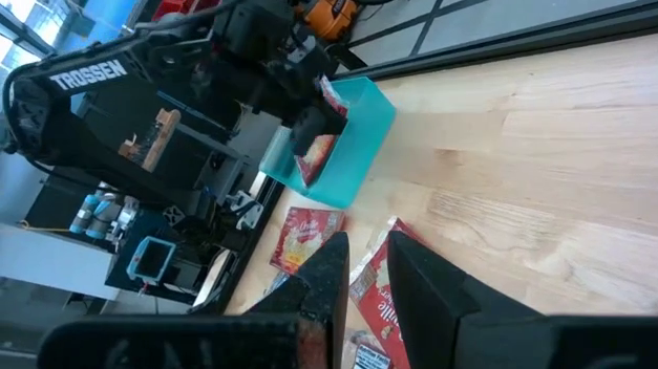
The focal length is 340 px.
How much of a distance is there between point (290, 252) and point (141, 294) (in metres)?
2.398

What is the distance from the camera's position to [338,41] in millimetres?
3041

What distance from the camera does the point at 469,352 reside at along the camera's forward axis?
0.178 ft

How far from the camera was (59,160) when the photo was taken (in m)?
0.462

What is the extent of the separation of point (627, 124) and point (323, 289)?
0.971 ft

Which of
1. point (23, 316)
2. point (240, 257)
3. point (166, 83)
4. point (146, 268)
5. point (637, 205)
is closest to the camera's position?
point (637, 205)

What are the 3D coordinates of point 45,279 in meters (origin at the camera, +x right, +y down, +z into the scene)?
(-3.475, 1.165, 4.146)

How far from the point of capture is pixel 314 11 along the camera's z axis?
2.842 meters

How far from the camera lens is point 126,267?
231.3cm

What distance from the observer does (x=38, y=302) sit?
4.116 metres

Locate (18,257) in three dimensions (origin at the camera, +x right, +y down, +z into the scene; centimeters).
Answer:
(-369.8, 86.9, 403.4)

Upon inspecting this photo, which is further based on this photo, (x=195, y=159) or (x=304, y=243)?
(x=195, y=159)

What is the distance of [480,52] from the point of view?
381 mm

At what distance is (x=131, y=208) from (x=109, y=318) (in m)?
2.675

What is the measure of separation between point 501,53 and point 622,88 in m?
0.135

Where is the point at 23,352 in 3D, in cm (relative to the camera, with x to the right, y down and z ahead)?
(-364.2, 200.9, 404.6)

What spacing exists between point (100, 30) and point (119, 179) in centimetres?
434.5

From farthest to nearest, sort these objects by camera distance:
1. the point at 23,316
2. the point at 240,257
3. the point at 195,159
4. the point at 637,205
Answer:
the point at 23,316 → the point at 195,159 → the point at 240,257 → the point at 637,205

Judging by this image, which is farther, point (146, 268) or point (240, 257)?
point (146, 268)

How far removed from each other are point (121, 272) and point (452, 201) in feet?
8.442

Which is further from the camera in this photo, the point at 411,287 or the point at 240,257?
the point at 240,257

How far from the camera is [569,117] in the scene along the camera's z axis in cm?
28.5

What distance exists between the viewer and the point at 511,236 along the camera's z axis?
0.926 feet
